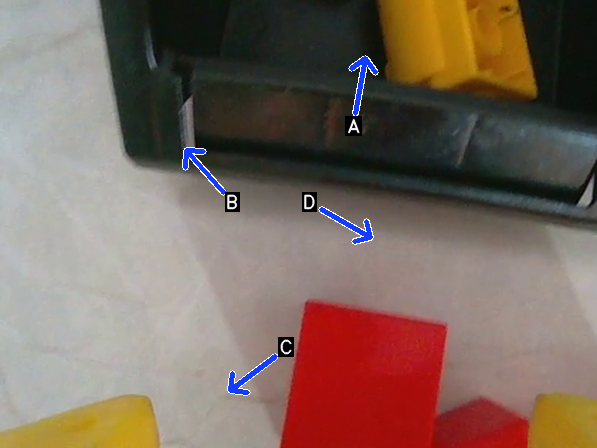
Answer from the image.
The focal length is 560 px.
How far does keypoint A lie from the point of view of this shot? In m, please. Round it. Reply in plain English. 0.16 m from the camera.
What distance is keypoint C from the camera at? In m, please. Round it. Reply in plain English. About 0.15 m.
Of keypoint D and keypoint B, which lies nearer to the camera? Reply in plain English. Keypoint B, it seems.
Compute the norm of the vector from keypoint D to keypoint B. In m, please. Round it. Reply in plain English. About 0.06 m apart.
